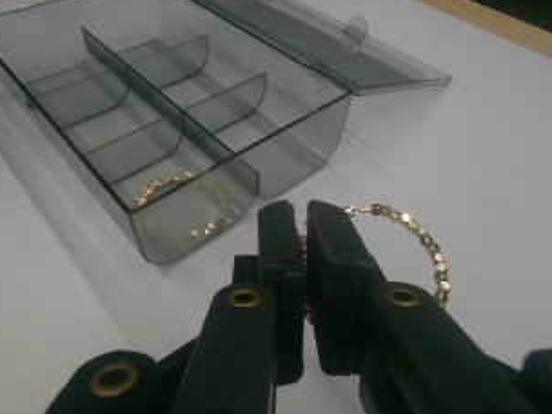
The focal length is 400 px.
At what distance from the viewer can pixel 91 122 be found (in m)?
0.233

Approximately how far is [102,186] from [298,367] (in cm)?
10.5

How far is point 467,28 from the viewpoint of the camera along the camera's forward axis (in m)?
0.361

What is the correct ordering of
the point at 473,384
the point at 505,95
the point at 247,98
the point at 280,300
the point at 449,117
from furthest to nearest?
the point at 505,95
the point at 449,117
the point at 247,98
the point at 280,300
the point at 473,384

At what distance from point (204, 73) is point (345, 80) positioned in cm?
11.5

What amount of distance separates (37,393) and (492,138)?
0.902 feet

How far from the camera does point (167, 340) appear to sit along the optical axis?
0.154m

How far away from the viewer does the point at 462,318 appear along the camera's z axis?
0.562 ft

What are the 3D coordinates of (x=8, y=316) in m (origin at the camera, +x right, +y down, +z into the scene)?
(-0.109, 0.045, 0.153)

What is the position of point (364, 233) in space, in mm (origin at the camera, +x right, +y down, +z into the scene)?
(43, 13, 197)

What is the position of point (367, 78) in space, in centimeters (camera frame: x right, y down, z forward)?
(6.6, -9.2, 28.8)

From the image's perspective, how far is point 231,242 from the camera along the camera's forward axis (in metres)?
0.187

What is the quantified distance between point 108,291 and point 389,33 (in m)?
0.308

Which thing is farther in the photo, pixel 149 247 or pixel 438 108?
pixel 438 108

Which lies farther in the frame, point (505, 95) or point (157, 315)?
point (505, 95)

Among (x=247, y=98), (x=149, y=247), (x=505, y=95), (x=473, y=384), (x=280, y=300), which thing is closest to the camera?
(x=473, y=384)

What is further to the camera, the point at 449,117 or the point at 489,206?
the point at 449,117

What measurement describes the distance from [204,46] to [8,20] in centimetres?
11.8

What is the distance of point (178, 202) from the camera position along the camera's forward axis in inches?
5.90

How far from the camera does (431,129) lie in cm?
25.7

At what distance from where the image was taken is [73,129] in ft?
0.748

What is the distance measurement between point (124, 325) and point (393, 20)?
34.1cm

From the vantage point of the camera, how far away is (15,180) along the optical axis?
20.0 cm
